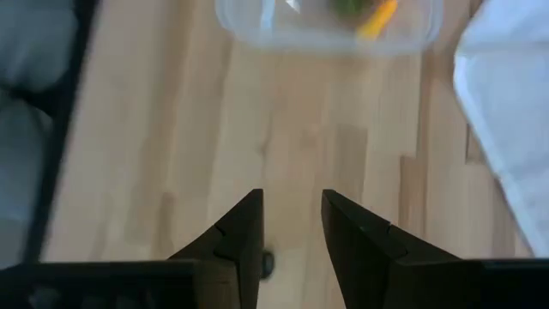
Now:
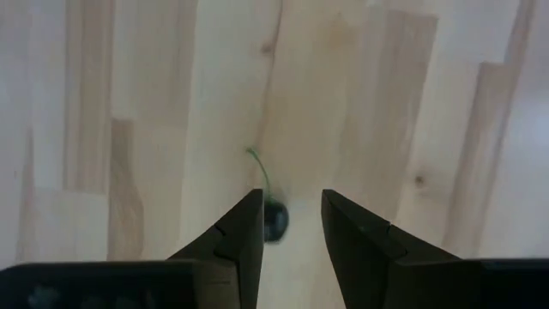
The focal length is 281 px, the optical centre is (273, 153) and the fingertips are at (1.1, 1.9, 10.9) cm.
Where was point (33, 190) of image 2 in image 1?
[105, 241]
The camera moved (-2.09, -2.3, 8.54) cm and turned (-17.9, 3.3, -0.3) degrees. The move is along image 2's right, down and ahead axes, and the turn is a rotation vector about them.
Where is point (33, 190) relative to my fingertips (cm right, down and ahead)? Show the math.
In image 1: (105, 241)
Lens distortion: small
Corrected for the turn = (105, 241) rotated by (17.9, -3.3, 0.3) degrees = (91, 151)
Disparity in x = 91 - 33 = 58 px
Pixels from centre = 91 - 273 = -182 px
Depth = (focal length × move right - pixels from centre × move ahead) / disparity = (281 × (-2.09) - (-182) × 8.54) / 58 = (-587.29 - (-1554.28)) / 58 = 966.99 / 58 = 16.7 cm
Right of the camera ≈ -14.5 cm
Down from the camera ≈ 2.2 cm
From the fingertips = (right, down, depth) - fingertips = (-14.5, 2.2, 16.7) - (1.1, 1.9, 10.9) = (-15.6, 0.3, 5.8) cm
If I closed now, would that point be between the fingertips? no
